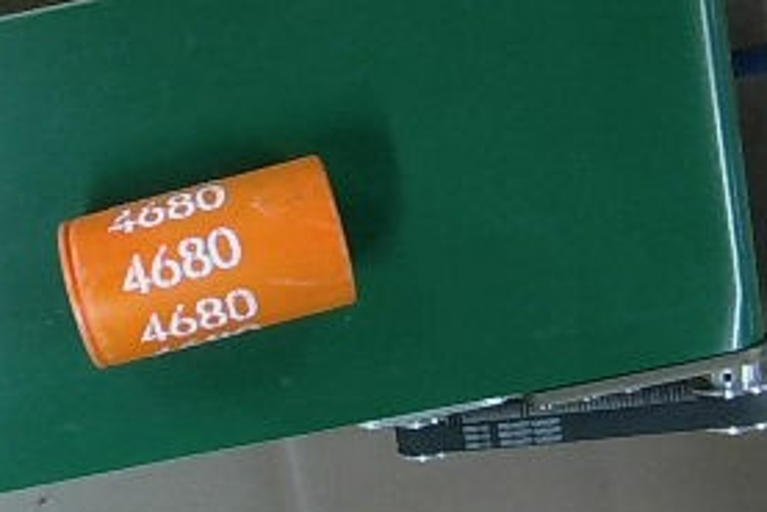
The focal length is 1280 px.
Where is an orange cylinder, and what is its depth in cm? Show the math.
Pixel: (186, 267)
Edge pixels: (69, 298), (342, 228)
Size in the image = sqrt((342 - 69)^2 + (298 - 228)^2) = 282 px
True size: about 8.0 cm
Distance from the camera = focal length * true size / size in the image = 1280 * 8.0 / 282 = 36.3 cm
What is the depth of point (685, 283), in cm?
40.5
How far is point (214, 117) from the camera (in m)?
0.39
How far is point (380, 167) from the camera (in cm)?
39.7
